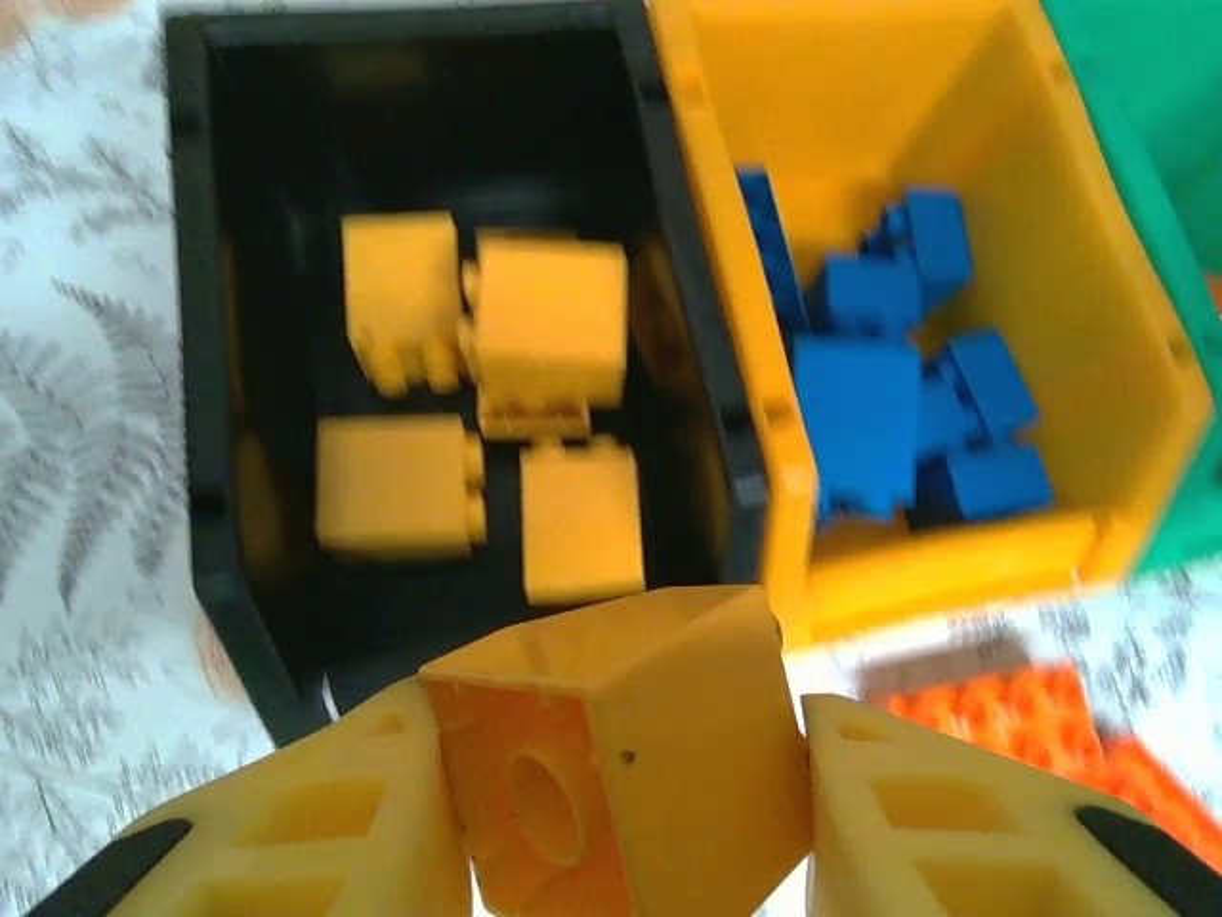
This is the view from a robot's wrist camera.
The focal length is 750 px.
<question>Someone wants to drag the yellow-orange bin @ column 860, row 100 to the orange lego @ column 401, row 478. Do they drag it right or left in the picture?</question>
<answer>left</answer>
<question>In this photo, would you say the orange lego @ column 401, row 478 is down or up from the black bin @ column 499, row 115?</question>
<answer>down</answer>
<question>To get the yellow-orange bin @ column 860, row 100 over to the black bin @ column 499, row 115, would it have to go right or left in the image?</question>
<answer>left</answer>
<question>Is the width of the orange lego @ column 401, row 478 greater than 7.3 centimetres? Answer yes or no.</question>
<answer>no</answer>
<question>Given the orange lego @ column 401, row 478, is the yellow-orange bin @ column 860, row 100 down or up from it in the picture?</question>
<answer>up</answer>
